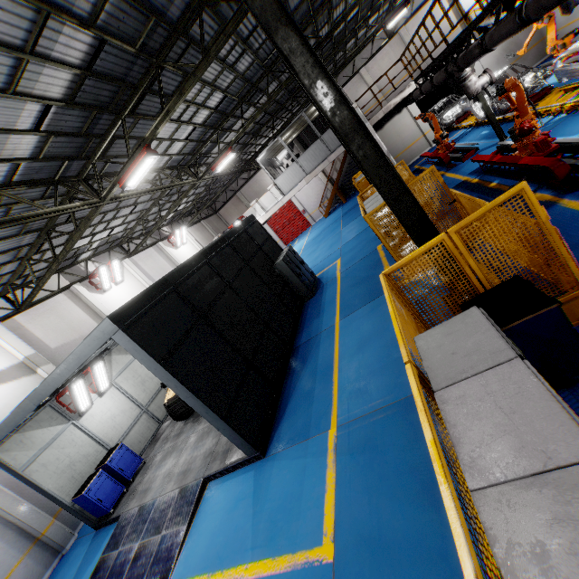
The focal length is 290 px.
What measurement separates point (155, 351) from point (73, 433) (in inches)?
308

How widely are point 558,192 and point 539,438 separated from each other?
305 inches

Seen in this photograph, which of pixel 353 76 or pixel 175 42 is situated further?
pixel 353 76

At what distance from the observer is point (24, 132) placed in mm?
6867

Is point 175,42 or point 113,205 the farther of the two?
point 113,205

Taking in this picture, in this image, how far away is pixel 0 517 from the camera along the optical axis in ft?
31.2

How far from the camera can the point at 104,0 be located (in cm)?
572

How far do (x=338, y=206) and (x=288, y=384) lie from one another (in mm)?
24082

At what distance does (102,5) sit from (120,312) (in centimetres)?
613

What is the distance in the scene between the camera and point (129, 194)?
452 inches

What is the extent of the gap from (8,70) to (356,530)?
32.6 feet

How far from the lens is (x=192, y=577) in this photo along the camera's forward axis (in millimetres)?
5344

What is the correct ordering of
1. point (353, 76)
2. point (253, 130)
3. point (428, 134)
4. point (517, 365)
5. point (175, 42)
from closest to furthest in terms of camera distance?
point (517, 365) < point (175, 42) < point (428, 134) < point (253, 130) < point (353, 76)

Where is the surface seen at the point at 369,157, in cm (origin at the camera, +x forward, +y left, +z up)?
(505, -140, 230)

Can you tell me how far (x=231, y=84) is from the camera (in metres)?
12.6

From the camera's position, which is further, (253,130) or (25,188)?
(253,130)

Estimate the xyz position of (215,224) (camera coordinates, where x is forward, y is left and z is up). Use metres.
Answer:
(31.83, 8.11, 7.11)

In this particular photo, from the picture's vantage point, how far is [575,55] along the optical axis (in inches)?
488

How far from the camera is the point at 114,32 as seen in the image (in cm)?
652

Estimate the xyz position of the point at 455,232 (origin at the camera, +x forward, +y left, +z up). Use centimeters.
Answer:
(384, -220, 76)

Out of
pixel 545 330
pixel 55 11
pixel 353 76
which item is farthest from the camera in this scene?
pixel 353 76

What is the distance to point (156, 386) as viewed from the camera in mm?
13898

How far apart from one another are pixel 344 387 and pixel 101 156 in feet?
35.5
